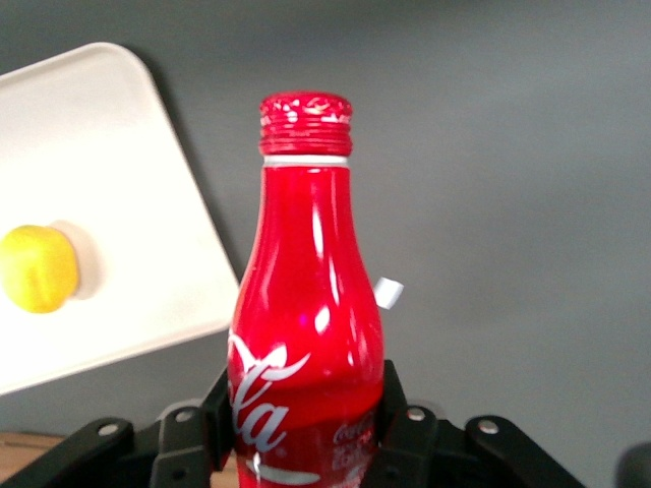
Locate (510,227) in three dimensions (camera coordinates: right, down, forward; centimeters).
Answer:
(16.5, -1.6, 35.8)

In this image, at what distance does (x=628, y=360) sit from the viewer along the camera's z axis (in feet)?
1.315

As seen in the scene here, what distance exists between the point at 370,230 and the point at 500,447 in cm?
27.3

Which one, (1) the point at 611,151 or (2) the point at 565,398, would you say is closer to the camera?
(1) the point at 611,151

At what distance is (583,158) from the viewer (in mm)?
341

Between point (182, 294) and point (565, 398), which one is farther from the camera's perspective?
point (565, 398)

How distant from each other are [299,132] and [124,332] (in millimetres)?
363

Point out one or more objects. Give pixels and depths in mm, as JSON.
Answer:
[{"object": "coke bottle", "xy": [307, 305], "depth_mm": 103}, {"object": "tray", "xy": [123, 164], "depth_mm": 338}]

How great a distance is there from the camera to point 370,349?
111 mm

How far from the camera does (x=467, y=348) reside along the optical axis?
0.394 meters

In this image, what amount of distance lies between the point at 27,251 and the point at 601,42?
49.4 cm

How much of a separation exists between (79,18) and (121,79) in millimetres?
51

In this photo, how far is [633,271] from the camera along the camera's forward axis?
14.66 inches

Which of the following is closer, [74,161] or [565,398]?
[74,161]

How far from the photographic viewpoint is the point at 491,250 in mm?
364

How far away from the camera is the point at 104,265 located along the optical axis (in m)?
0.365

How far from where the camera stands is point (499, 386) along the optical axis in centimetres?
40.8

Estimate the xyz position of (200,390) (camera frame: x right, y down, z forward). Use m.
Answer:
(-0.135, 0.153, 0.407)
